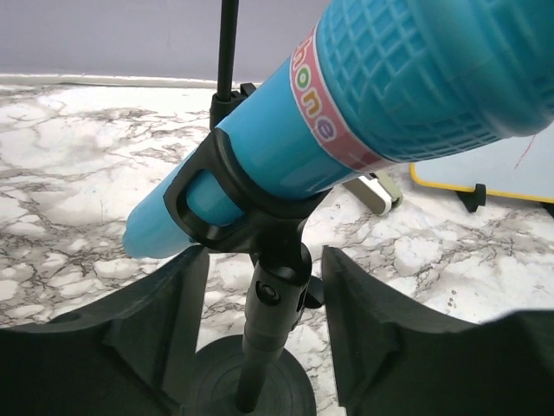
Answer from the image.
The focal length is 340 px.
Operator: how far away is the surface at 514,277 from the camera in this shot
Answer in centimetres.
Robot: 41.2 centimetres from the camera.
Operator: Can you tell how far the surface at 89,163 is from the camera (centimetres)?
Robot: The depth is 40.8 centimetres.
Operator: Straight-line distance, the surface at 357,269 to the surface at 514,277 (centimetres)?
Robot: Just about 40.3 centimetres.
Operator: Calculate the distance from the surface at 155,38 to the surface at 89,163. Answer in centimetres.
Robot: The distance is about 25.0 centimetres.
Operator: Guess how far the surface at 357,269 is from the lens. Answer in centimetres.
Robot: Maybe 11.2 centimetres.
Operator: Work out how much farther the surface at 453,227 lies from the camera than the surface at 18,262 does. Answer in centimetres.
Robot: The surface at 453,227 is farther by 14.3 centimetres.
